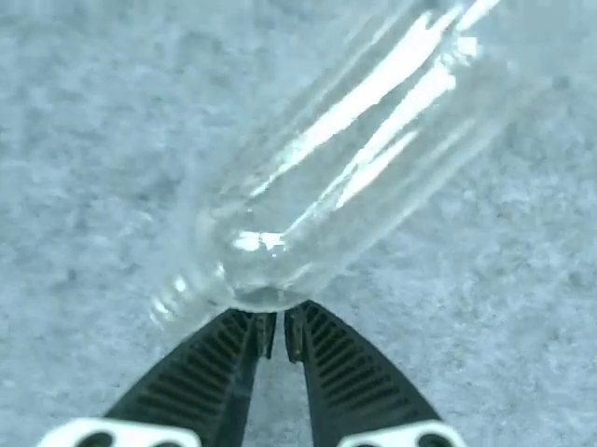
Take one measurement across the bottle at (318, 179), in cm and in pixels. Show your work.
Actual span ≈ 12.2 cm
Opposite edges: (159, 323), (476, 38)
Span in the image = √((476 - 159)² + (323 - 38)²) = 426 px
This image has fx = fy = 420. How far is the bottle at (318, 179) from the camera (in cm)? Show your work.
Depth = focal length · actual span / span in the image = 420 · 12.2 / 426 = 12.0 cm
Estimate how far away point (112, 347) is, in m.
0.129
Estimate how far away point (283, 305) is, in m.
0.119
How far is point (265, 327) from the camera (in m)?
0.113
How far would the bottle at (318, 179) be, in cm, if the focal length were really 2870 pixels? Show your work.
Depth = focal length · actual span / span in the image = 2870 · 12.2 / 426 = 82.2 cm
